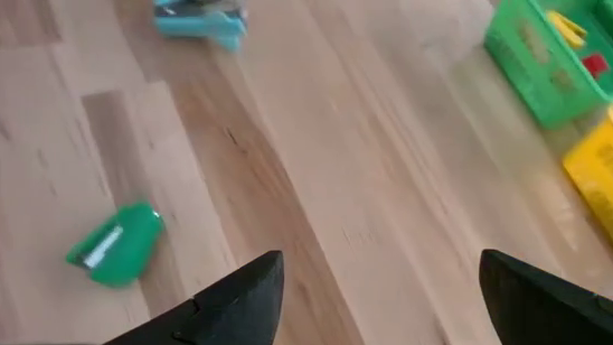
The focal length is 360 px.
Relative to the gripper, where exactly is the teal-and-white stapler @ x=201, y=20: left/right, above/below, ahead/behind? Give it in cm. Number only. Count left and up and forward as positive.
(10.2, 8.2, 14.4)
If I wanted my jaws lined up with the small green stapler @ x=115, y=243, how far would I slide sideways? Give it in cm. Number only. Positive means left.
11.8
